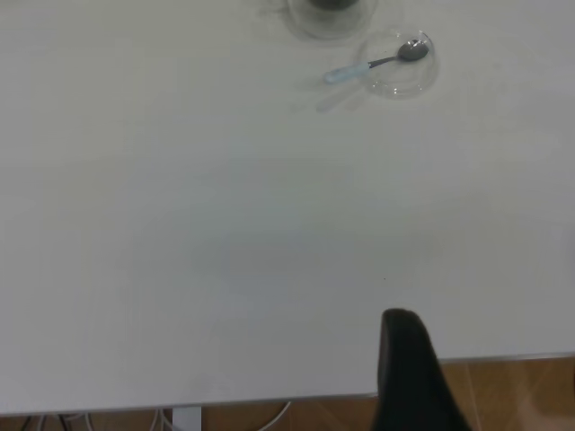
How far does the spoon at pixel (372, 65) lie from the point of view of this shot?
Answer: 59 cm
Estimate the distance between the camera and the spot at (406, 184).
Answer: 53 cm
Estimate the distance between the camera and the spot at (90, 137).
Answer: 54 cm
Estimate the distance that separates the spoon at pixel (372, 65) and the spot at (497, 291).
Answer: 27 cm
How far back from the lens is the spot at (418, 85)?
Answer: 58 cm
